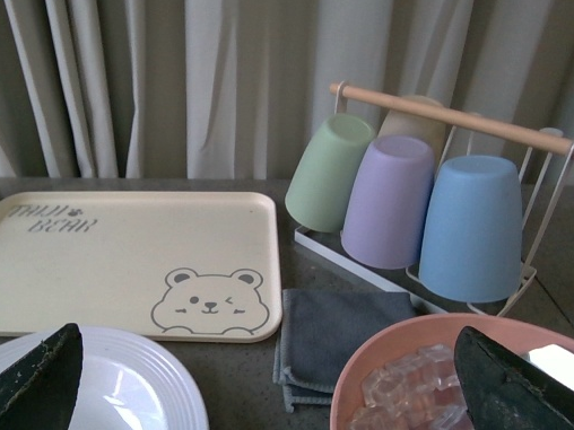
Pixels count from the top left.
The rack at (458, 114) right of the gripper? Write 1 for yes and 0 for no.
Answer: 1
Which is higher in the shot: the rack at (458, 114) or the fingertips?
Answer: the rack at (458, 114)
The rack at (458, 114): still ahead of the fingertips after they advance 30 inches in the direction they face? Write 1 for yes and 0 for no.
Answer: 0
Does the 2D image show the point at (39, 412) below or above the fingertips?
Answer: below
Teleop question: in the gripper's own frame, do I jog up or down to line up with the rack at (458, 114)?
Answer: down
